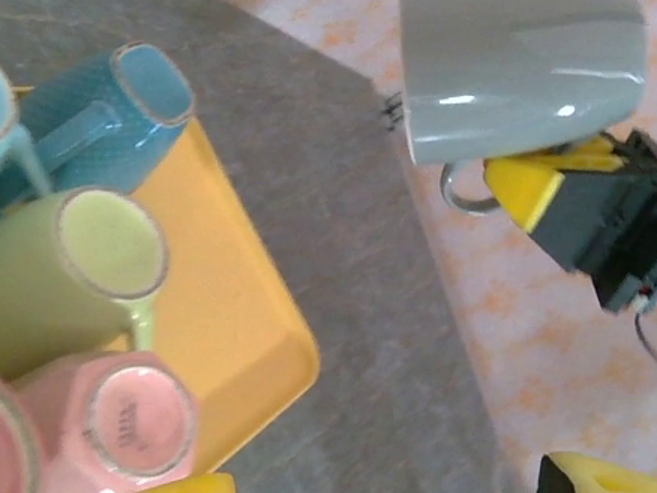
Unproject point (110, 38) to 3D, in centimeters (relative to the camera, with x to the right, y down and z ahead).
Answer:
(-17.3, -16.6, 48.9)

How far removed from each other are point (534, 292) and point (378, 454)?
1.241 feet

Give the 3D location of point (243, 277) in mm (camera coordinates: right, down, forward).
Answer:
(-68, 26, 485)

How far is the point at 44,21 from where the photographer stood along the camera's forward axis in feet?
1.453

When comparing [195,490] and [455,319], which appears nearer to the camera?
[195,490]

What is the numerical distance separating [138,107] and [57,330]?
125 millimetres

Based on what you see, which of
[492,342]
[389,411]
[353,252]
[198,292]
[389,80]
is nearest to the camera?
[198,292]

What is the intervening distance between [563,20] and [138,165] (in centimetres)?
24.2

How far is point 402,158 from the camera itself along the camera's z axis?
878mm

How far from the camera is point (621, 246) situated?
28.3cm

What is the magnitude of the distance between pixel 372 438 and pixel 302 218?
0.725 ft

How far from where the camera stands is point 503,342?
32.06 inches

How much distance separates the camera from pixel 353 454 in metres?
0.501

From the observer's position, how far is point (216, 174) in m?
0.504

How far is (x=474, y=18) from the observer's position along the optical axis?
0.239 m

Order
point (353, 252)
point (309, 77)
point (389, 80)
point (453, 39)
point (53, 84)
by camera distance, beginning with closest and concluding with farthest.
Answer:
1. point (453, 39)
2. point (53, 84)
3. point (353, 252)
4. point (309, 77)
5. point (389, 80)

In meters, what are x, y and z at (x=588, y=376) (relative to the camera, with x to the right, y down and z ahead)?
(0.340, 0.170, 0.738)

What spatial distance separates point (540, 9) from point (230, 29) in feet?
1.506

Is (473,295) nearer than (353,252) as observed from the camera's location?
No

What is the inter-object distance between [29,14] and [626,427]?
752 millimetres

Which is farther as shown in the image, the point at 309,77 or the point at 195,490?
the point at 309,77

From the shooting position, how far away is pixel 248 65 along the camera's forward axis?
2.064 ft

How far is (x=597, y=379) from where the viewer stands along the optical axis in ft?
2.397
